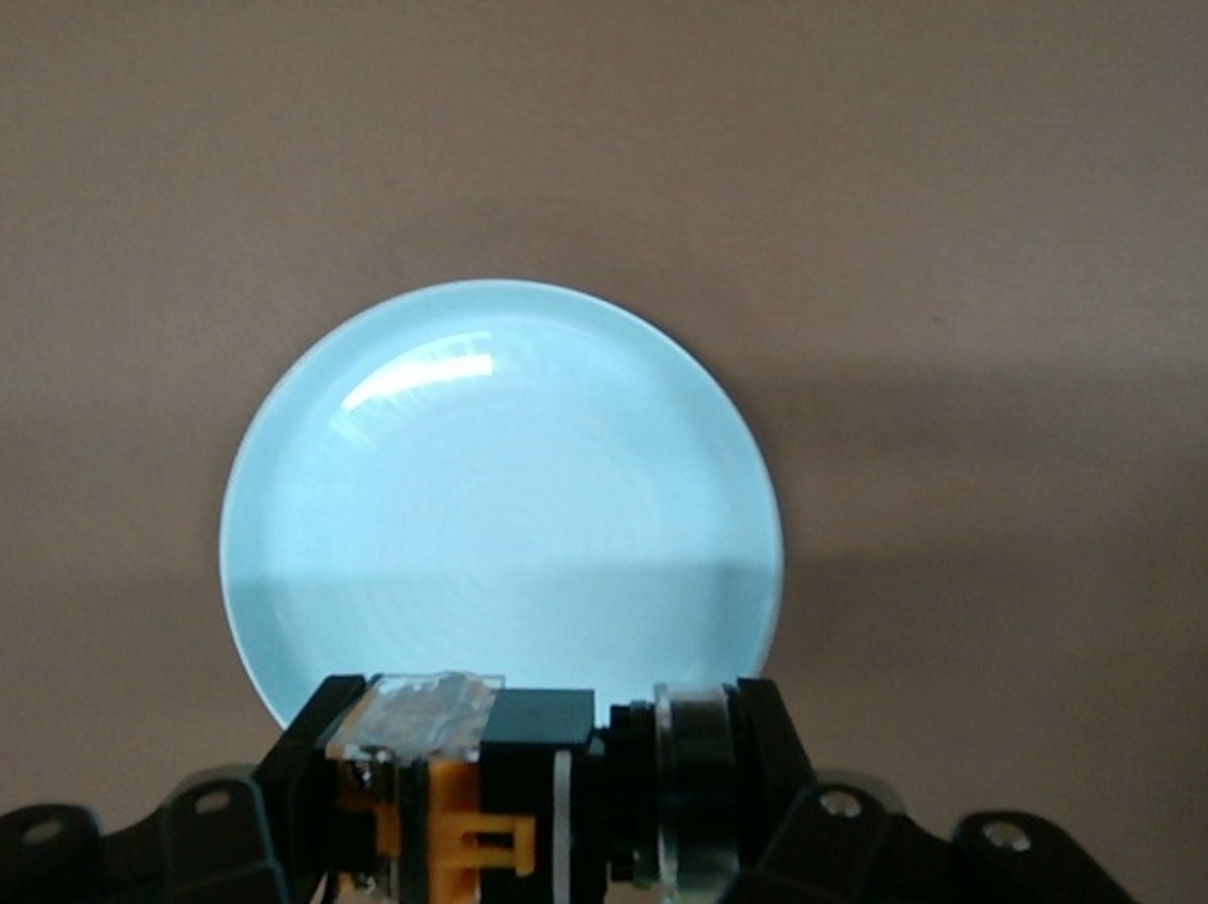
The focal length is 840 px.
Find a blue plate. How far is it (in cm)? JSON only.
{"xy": [495, 480], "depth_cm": 28.8}
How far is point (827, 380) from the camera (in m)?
0.293
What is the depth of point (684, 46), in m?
0.287
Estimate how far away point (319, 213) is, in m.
0.290
